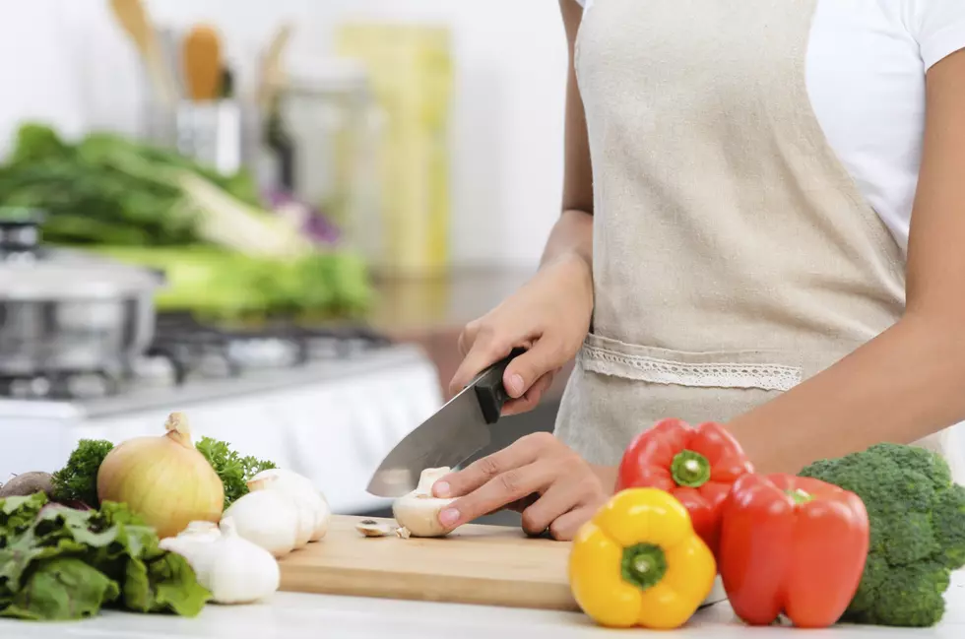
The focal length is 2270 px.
The range from the camera to the red bell pepper at column 791, row 549 is 1.33 metres.
For the red bell pepper at column 791, row 549, the width is 0.09 metres.
Width-wise, the yellow bell pepper at column 640, row 563 comes in at 0.08 metres.
